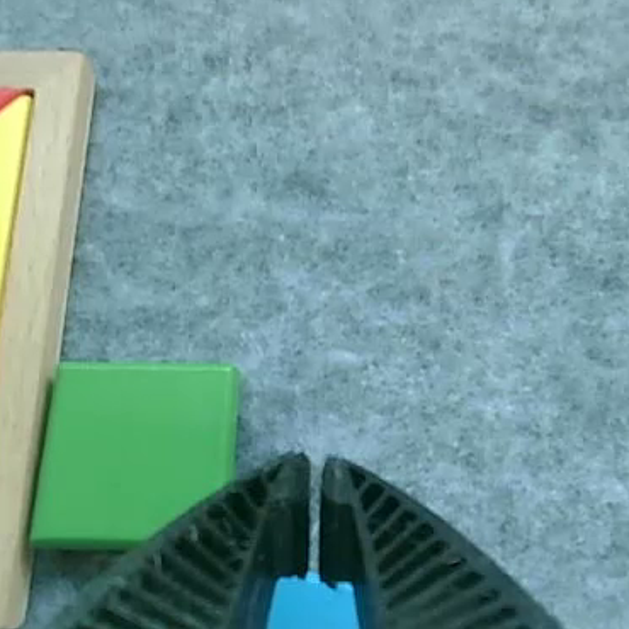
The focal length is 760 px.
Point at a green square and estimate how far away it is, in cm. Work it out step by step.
Location: (140, 441)
Opposite edges: (42, 454), (233, 458)
Apparent size = sqrt((233 - 42)^2 + (458 - 454)^2) = 191 px
Real size: about 3.6 cm
Distance = focal length * real size / apparent size = 760 * 3.6 / 191 = 14.3 cm
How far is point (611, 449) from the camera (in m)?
0.153
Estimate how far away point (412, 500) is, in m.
0.111
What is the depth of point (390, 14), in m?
0.185
